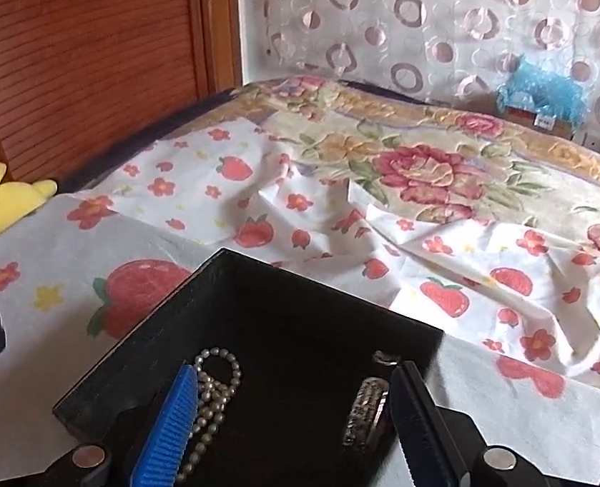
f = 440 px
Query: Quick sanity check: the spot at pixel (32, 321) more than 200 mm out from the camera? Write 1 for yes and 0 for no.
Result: 1
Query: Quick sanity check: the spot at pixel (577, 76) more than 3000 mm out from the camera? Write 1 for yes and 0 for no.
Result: 0
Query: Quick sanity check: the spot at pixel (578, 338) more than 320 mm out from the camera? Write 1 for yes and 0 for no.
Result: 1
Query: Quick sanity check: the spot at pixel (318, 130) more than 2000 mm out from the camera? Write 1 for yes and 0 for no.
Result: 0
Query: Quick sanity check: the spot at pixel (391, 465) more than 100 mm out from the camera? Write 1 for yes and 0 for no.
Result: 1
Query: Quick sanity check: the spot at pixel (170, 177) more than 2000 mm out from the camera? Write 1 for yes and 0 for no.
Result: 0
